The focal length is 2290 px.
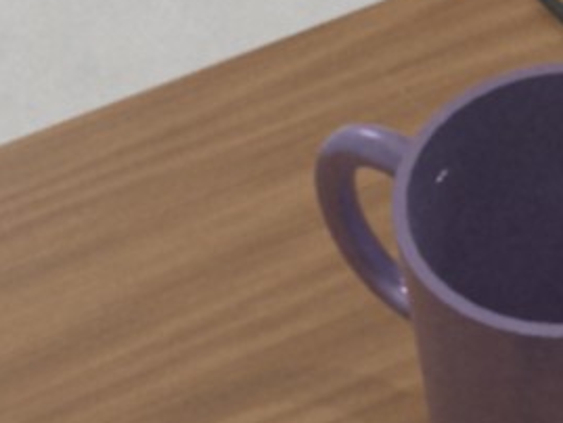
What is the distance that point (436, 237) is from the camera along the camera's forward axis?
52.3 cm

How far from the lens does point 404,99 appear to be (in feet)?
2.100

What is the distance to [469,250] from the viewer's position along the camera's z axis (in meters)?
0.541

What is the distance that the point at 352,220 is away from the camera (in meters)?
0.553
